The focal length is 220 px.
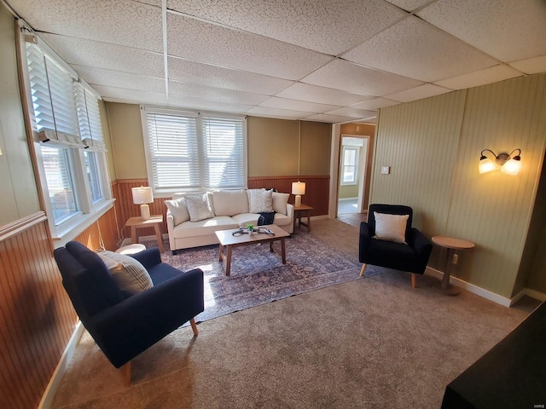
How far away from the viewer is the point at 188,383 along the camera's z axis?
1.44m

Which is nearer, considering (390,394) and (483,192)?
(390,394)

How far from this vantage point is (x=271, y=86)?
8.39 feet

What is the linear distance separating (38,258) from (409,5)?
8.82ft

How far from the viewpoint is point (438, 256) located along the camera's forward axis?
2.84 metres

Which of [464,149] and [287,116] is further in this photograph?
[287,116]

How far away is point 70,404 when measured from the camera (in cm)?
131

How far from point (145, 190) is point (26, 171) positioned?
6.77 ft

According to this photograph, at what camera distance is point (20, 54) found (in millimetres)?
1387

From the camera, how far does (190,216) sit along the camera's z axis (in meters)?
3.59

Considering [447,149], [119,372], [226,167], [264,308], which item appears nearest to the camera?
[119,372]

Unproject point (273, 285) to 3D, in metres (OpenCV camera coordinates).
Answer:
(0.00, 0.94, 2.54)

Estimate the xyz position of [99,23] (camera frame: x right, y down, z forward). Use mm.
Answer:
(-1101, -1150, 1396)

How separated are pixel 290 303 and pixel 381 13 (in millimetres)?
2358

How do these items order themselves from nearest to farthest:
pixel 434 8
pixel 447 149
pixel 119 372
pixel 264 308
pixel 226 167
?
pixel 434 8 → pixel 119 372 → pixel 264 308 → pixel 447 149 → pixel 226 167

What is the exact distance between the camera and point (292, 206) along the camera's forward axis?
13.4 feet

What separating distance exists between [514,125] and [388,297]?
2089 millimetres

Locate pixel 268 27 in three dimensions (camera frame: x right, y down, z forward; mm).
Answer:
(-30, -1140, 1417)

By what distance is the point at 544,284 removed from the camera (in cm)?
234

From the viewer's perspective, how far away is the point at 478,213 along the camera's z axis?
2.43m

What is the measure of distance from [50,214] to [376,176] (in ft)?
12.9

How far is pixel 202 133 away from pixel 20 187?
121 inches

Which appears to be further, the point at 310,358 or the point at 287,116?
the point at 287,116
